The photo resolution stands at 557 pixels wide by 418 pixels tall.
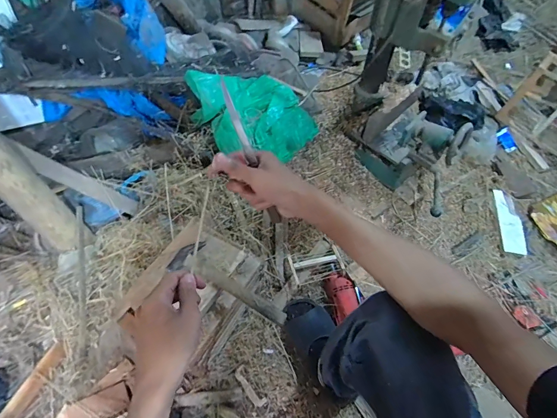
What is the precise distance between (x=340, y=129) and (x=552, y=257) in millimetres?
773

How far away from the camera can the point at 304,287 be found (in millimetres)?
892

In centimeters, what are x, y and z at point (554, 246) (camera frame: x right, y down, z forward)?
(86.3, 11.7, 98.2)

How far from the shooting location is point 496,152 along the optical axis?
1.139 meters

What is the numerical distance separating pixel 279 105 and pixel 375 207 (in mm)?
419

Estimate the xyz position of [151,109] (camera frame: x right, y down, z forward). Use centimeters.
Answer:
(-37.0, -29.3, 101.4)

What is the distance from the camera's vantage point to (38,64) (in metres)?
0.824

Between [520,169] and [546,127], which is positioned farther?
[546,127]

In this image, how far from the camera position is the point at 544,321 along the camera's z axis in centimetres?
85.0

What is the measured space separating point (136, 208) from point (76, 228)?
14.1cm

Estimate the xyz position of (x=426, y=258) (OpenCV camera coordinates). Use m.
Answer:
(0.165, 0.055, 0.360)

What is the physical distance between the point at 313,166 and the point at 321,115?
229mm

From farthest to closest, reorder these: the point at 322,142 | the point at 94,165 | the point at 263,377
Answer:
1. the point at 322,142
2. the point at 94,165
3. the point at 263,377

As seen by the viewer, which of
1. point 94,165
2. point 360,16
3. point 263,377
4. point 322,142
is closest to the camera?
point 263,377

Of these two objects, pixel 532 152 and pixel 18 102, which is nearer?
pixel 18 102

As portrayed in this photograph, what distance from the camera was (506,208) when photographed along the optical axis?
1.028 m

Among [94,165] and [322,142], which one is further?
[322,142]

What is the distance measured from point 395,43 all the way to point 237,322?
79.7cm

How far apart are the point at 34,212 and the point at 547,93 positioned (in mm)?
1948

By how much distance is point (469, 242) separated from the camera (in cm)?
99.3

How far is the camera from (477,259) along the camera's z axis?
0.957 metres

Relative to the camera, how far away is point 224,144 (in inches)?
36.95

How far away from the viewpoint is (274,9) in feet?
5.061
